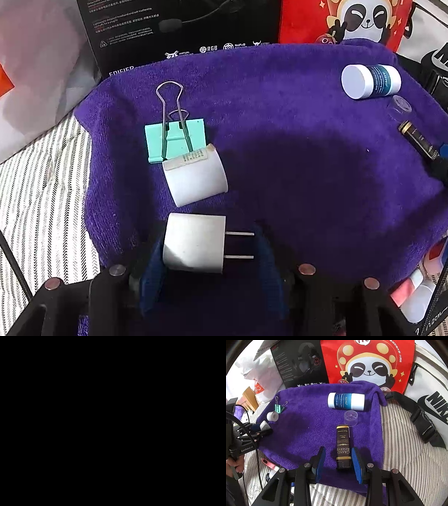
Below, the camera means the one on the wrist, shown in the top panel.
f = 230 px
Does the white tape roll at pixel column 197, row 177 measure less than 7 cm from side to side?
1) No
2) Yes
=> 2
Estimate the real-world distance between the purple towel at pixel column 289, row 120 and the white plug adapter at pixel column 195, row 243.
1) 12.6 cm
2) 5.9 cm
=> 1
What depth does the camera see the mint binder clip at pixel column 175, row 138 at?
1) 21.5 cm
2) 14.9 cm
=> 2
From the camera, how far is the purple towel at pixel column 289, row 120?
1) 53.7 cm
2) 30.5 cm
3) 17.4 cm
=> 3
